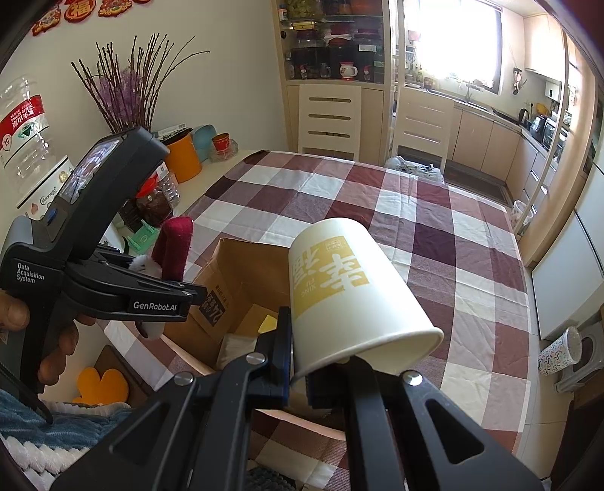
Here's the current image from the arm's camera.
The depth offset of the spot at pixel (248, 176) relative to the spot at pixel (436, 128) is -40.1 cm.
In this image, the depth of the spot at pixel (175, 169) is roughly 71.8 cm.
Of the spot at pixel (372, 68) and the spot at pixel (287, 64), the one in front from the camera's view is the spot at pixel (372, 68).
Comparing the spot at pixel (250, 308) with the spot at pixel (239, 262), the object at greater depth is the spot at pixel (250, 308).
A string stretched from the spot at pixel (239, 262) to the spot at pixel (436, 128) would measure 143.7 cm.
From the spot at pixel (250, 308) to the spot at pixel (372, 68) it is 133.6 cm.
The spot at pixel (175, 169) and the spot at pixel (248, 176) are 29.5 cm apart.
